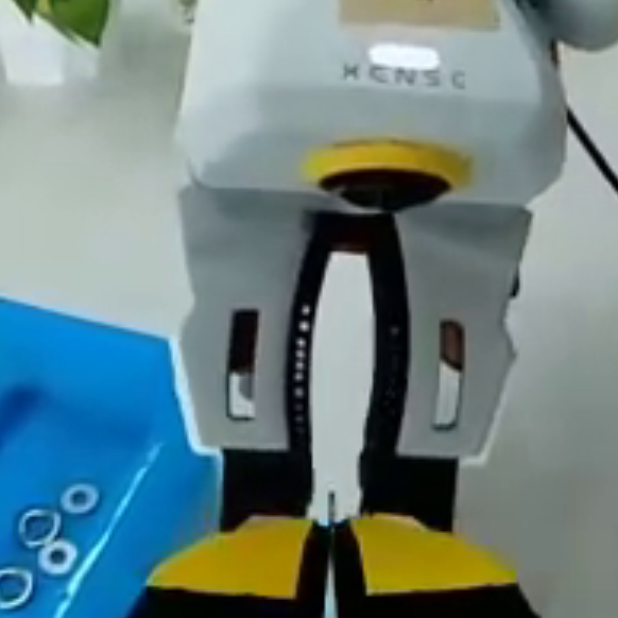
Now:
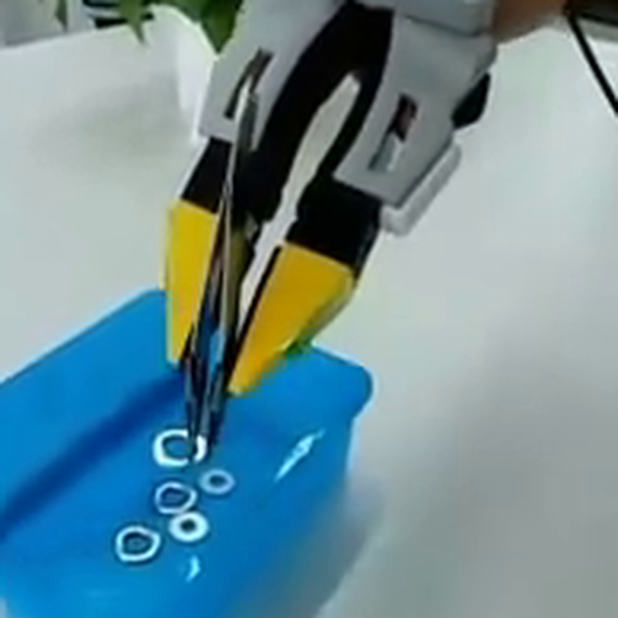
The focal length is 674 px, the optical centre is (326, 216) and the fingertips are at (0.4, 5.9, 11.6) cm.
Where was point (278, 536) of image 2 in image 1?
[145, 550]
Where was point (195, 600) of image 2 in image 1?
out of view
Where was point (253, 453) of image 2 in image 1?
[112, 458]
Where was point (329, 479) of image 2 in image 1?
[193, 472]
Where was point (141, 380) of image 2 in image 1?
out of view
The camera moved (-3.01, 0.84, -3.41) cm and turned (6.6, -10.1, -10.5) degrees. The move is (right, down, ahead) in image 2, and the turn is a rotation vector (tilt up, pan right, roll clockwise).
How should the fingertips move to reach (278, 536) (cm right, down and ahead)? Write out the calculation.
In image 1: (145, 550)
Lens distortion: too large to triangulate
Depth by eye ≈ 23.8 cm
Right of the camera ≈ -1.8 cm
Down from the camera ≈ 12.3 cm
Offset = (right, down, depth) - fingertips = (-1.8, 12.3, 23.8) - (0.4, 5.9, 11.6) = (-2.2, 6.4, 12.2) cm
Between the fingers? no
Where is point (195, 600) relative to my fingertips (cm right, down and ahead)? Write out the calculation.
In image 1: out of view, so can't triangulate
Depth by eye ≈ 18.8 cm
Right of the camera ≈ -4.2 cm
Down from the camera ≈ 12.3 cm
Offset = (right, down, depth) - fingertips = (-4.2, 12.3, 18.8) - (0.4, 5.9, 11.6) = (-4.6, 6.4, 7.2) cm
Between the fingers? no
